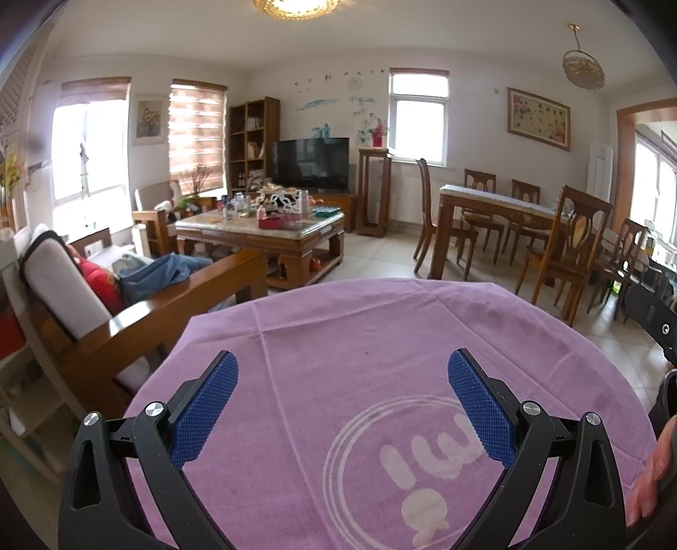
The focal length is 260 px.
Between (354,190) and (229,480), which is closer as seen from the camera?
(229,480)

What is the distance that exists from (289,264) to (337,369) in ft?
4.967

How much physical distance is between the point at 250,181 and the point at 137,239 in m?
1.913

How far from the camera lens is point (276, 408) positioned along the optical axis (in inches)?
7.78

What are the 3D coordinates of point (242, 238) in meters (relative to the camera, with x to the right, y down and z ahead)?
(-0.674, -0.307, 1.706)

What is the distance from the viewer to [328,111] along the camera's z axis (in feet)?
9.995

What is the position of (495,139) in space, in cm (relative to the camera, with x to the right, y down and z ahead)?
(184.8, -170.8, 238.1)

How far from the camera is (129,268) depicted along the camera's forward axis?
66.5cm

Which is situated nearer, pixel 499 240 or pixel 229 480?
pixel 229 480

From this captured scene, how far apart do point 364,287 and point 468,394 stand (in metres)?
0.293

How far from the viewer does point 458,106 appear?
2399 mm

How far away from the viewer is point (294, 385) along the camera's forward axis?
0.731 ft

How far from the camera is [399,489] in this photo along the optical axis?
0.133 metres

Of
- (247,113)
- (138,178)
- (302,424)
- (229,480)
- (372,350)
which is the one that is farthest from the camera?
(247,113)

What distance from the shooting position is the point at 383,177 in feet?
9.317

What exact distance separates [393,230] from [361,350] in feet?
10.182

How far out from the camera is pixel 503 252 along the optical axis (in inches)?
103.77

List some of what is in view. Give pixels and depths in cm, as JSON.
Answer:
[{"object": "TV", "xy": [311, 163], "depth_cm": 323.0}, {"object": "bookshelf", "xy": [254, 140], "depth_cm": 340.8}, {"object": "wooden sofa", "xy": [127, 313], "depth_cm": 51.9}, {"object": "purple cloth", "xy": [360, 347], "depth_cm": 27.0}, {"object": "cluttered wooden coffee table", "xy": [262, 226], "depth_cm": 168.8}]
